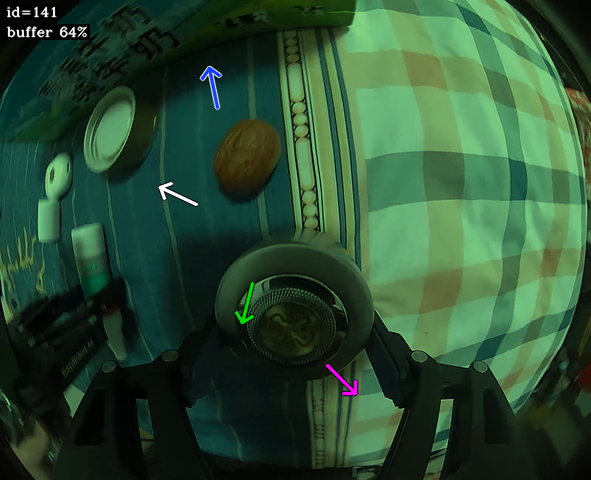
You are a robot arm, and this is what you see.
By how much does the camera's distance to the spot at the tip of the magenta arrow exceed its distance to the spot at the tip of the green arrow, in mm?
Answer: 63 mm
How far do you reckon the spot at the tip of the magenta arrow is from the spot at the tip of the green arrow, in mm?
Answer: 127 mm
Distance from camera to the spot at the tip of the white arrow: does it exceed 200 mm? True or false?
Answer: False
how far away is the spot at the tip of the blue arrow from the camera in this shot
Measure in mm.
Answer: 106 mm
